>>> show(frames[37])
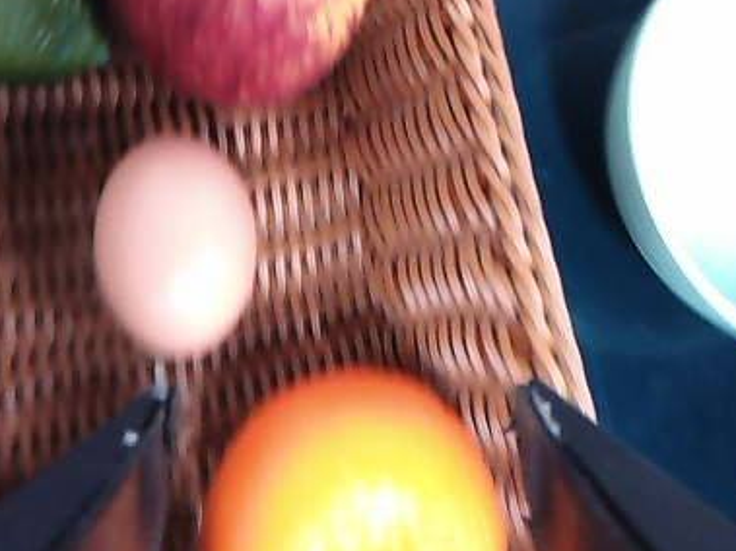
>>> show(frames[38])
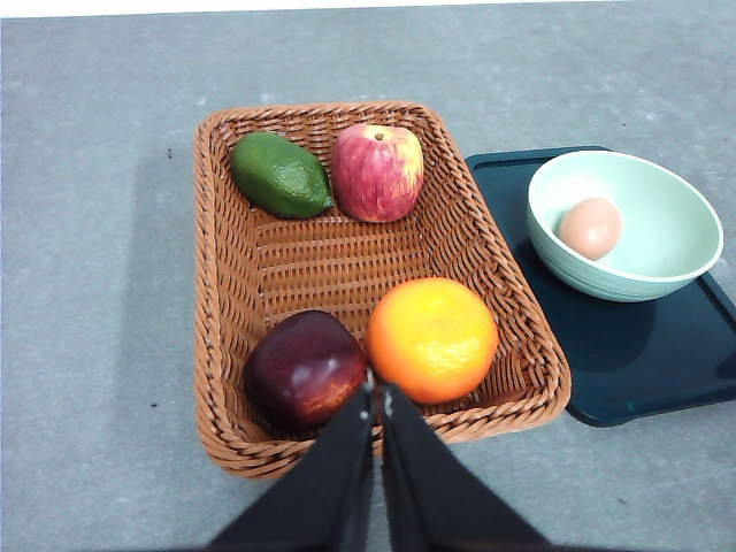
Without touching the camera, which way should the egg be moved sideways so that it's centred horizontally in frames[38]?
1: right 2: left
2: left
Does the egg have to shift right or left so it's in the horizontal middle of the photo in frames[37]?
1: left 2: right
2: right
